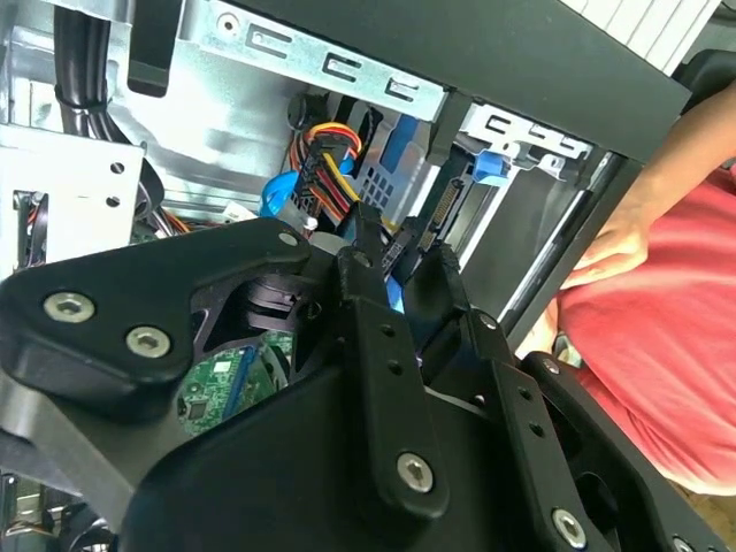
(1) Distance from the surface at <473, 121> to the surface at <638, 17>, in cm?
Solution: Roughly 37.0 centimeters in a straight line.
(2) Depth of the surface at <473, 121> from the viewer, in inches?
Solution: 6.4 inches, roughly.
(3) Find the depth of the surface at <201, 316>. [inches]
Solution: The surface at <201, 316> sits about 3.6 inches away.
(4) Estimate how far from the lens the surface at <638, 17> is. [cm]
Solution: Roughly 41.0 centimeters from the viewpoint.
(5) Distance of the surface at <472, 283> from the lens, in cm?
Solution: Estimated at 29.7 centimeters.
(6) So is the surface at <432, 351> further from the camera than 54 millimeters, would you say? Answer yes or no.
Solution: Yes
